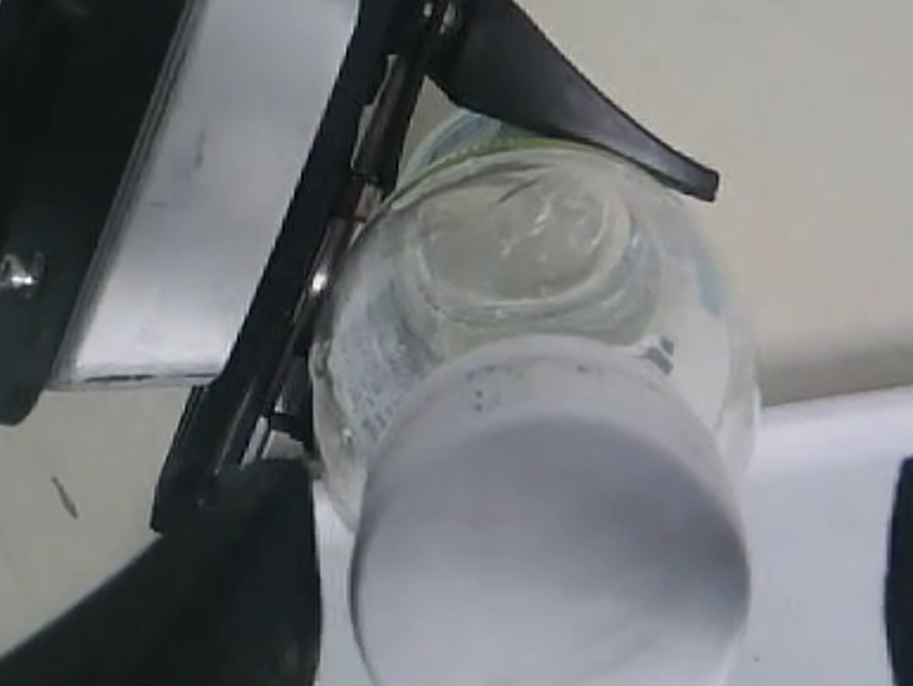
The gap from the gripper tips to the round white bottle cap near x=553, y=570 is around 1.1 centimeters.
